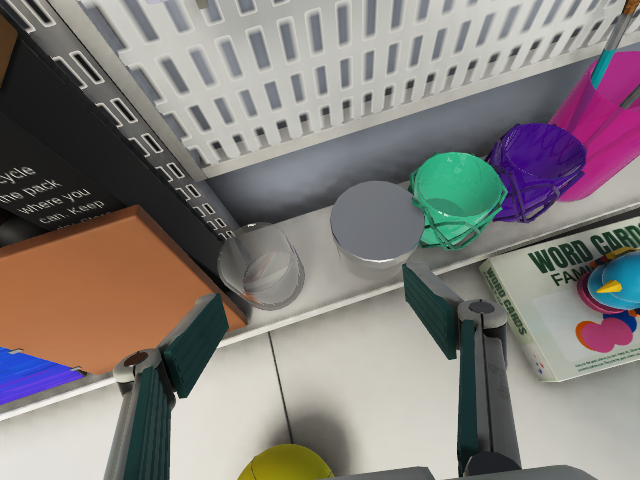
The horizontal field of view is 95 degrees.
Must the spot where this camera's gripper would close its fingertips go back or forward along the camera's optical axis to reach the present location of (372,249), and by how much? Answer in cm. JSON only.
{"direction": "forward", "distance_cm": 10.5}

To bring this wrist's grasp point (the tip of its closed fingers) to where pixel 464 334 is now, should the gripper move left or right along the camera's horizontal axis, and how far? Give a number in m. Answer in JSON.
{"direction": "right", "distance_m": 0.054}

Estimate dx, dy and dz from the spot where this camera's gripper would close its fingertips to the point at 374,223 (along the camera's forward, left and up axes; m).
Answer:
(0.116, -0.057, 0.053)

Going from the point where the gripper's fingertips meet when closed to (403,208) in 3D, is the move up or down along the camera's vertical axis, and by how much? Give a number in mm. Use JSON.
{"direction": "up", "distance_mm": 68}

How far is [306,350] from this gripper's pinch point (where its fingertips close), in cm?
19.4

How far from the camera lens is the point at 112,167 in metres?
0.18

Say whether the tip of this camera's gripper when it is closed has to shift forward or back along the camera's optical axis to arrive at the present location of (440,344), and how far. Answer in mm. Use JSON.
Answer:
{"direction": "back", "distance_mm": 40}

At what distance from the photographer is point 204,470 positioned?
0.984 ft

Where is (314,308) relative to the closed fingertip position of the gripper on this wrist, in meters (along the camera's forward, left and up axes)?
(0.155, 0.002, -0.039)

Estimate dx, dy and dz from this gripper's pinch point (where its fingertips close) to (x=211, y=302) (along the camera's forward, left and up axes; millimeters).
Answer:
(-3, 57, 2)

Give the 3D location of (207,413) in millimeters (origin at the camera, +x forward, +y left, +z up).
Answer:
(322, 124, -191)

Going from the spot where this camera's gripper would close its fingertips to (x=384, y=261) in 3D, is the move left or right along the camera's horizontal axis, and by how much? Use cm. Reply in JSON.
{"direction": "right", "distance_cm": 6.3}

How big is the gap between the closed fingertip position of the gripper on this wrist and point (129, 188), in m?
0.14

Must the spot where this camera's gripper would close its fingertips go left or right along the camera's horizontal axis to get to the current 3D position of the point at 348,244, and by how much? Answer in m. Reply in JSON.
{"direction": "right", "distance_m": 0.031}

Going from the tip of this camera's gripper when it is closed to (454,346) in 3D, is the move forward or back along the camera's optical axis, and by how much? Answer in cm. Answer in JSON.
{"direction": "back", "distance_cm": 4.6}

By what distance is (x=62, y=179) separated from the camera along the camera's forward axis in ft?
0.50

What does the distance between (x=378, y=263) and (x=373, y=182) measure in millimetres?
89

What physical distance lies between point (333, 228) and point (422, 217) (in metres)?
0.09

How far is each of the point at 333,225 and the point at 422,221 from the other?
0.09 m

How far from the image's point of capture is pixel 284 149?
0.27 meters
